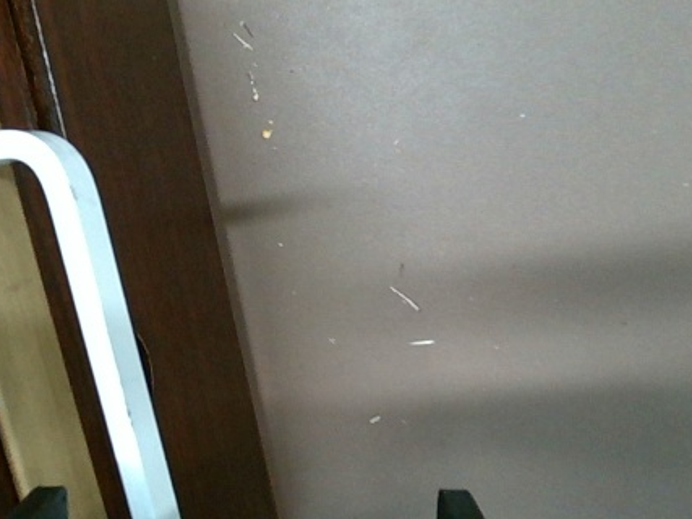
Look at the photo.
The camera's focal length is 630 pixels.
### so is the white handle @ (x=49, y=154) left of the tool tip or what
yes

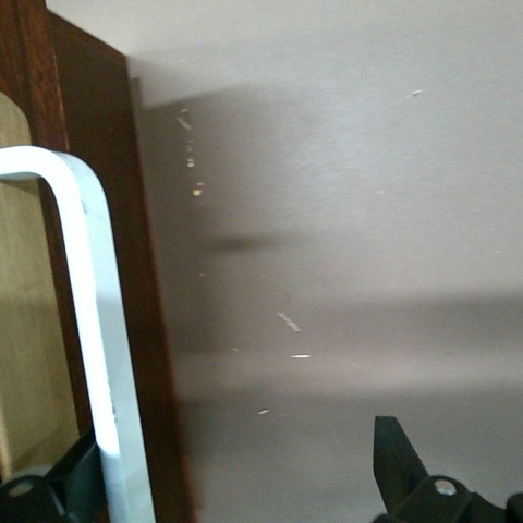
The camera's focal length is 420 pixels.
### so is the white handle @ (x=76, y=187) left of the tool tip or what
yes

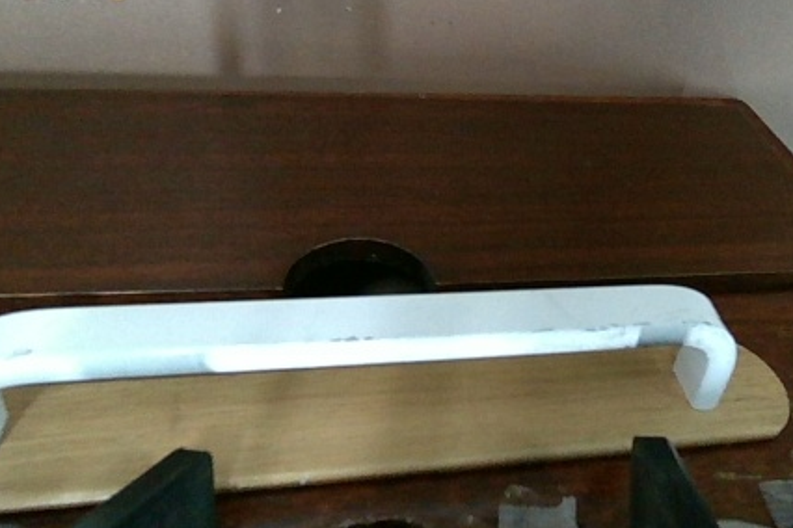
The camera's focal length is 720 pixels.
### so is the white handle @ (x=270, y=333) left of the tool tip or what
yes

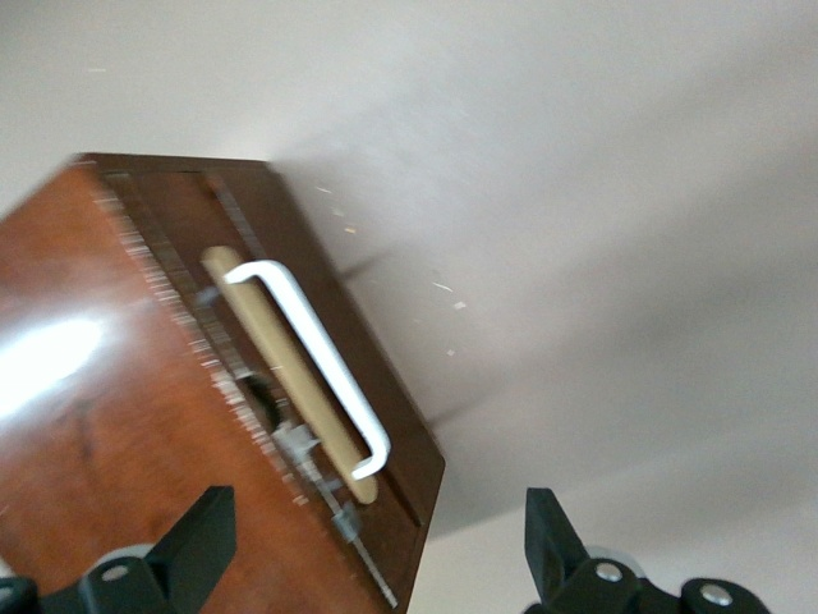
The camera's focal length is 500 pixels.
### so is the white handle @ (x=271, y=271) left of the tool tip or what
yes

